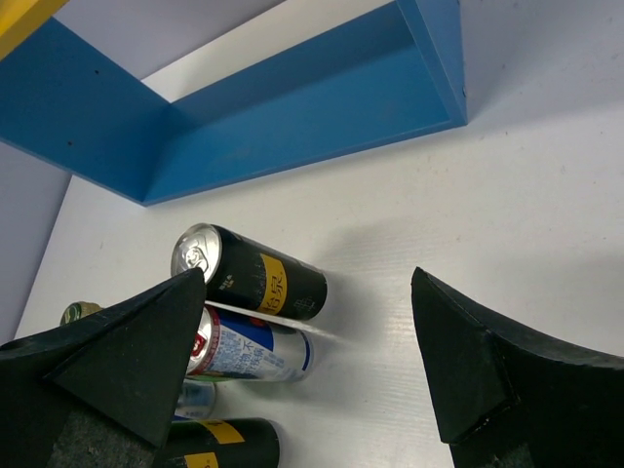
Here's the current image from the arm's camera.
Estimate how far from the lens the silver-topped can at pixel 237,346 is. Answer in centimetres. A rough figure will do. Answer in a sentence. Seen from the camera, the silver-topped can at pixel 237,346 lies at a depth of 28 centimetres.
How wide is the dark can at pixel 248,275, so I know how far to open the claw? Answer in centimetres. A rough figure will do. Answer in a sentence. Measured across, the dark can at pixel 248,275 comes to 5 centimetres.
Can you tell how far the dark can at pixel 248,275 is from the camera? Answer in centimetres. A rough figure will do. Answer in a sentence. Measured from the camera, the dark can at pixel 248,275 is 29 centimetres away.
